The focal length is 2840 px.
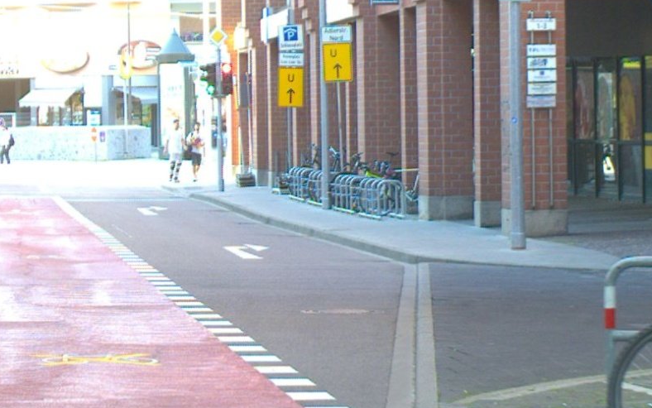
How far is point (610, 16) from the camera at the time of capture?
47.9 m

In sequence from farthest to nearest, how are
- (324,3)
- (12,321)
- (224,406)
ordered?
(324,3) → (12,321) → (224,406)

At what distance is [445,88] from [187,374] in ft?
95.3

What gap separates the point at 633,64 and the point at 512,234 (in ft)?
36.3

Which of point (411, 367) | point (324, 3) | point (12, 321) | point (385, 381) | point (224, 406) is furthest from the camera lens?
point (324, 3)

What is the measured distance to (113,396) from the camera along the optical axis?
17.2 metres

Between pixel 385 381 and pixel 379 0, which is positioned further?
pixel 379 0

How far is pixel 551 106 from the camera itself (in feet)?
130

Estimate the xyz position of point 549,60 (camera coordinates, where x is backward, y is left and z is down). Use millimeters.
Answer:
(-39673, -3120, -1983)

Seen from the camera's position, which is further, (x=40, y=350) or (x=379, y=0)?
(x=379, y=0)

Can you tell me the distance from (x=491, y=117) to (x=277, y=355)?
26.8 meters

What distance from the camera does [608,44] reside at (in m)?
47.9

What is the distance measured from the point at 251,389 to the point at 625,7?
30.8m

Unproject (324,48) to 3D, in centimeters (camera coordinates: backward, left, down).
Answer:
(-6482, 3, -353)

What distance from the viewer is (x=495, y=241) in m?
40.6

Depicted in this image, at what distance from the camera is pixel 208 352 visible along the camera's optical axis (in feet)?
69.1

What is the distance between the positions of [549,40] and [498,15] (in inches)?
170

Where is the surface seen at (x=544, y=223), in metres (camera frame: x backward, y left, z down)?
(-36.24, -2.78, 0.24)

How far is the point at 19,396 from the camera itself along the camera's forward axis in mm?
17189

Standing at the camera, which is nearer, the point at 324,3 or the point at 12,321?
the point at 12,321

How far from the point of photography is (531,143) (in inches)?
1595

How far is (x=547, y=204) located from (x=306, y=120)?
116 feet

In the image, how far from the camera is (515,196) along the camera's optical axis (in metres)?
43.7
